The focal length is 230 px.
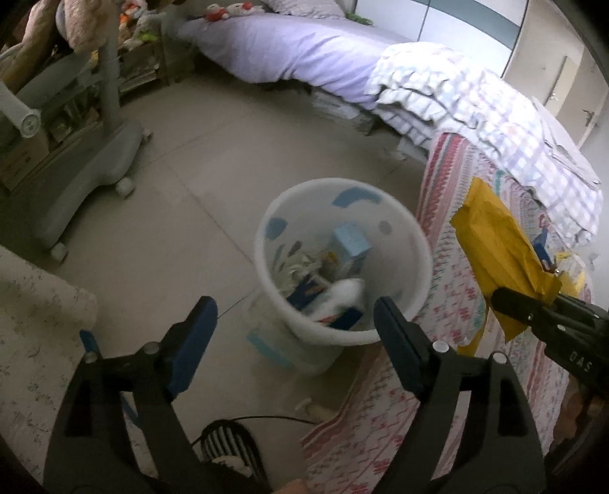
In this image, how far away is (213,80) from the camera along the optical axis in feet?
3.48

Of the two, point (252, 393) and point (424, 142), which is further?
point (424, 142)

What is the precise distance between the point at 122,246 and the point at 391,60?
0.82m

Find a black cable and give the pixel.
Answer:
(270, 417)

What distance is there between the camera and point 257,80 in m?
0.78

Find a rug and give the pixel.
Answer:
[34, 334]

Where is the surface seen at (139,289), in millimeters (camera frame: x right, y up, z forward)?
(-372, -120, 458)

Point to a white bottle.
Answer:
(345,293)

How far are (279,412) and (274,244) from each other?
1.112 ft

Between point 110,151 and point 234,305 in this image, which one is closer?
point 234,305

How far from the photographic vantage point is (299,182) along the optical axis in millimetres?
682

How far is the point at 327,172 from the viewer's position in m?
0.72

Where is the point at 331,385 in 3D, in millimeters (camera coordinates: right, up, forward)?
(72, -293, 399)

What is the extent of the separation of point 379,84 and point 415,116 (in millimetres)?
113

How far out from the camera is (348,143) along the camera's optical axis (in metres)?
0.82

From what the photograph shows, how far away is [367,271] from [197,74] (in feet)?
5.06

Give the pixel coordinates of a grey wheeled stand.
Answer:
[91, 152]

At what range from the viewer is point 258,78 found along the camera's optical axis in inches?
30.15

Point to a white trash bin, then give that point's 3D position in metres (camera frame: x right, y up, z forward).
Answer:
(419, 243), at (0.136, -0.005, 0.232)

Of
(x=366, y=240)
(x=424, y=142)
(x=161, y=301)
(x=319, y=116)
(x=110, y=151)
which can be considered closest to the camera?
(x=366, y=240)

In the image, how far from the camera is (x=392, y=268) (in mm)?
285

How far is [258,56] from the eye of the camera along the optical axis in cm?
68.1
